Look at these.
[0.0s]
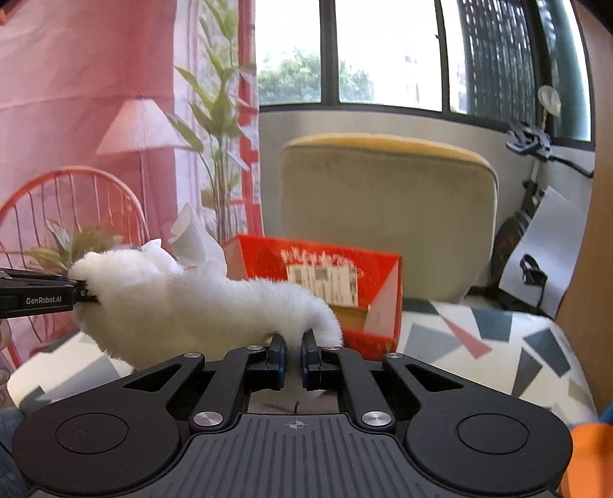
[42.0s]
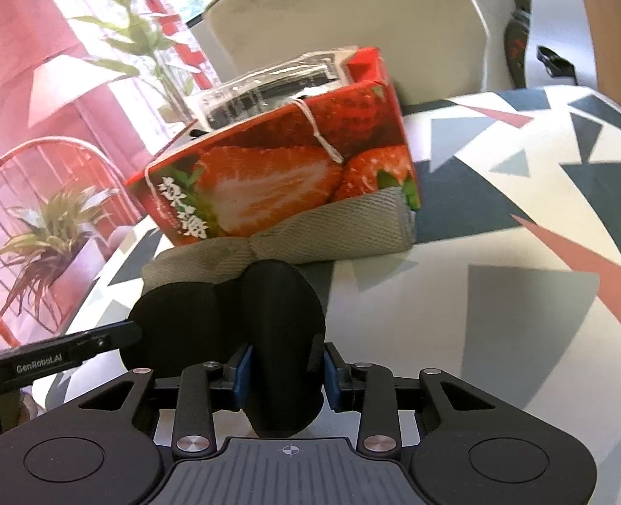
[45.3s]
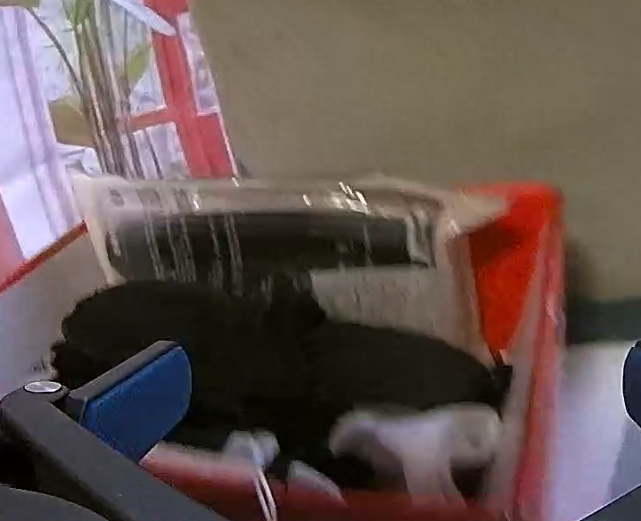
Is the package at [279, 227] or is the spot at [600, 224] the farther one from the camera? Probably the spot at [600, 224].
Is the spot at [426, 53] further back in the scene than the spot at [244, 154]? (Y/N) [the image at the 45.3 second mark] N
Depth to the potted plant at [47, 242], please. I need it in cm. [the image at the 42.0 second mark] Close to 42.5 cm.
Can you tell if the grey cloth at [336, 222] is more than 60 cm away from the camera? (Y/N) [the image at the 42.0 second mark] N
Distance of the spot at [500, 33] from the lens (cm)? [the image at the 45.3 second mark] About 34.5 cm.
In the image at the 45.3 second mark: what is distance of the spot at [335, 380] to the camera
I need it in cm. Approximately 30.5 cm.
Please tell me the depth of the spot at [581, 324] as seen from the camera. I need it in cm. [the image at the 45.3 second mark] Roughly 43.7 cm from the viewpoint.
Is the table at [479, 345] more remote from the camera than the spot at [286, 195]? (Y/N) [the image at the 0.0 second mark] N
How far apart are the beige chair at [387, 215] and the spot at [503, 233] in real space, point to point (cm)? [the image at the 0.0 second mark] They're about 132.9 cm apart.
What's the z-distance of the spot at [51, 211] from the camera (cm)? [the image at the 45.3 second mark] Somewhere near 70.7 cm.
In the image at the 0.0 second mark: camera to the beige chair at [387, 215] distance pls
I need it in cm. 47.7 cm or so.
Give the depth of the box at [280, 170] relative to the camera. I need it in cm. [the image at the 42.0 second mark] 28.2 cm, roughly.
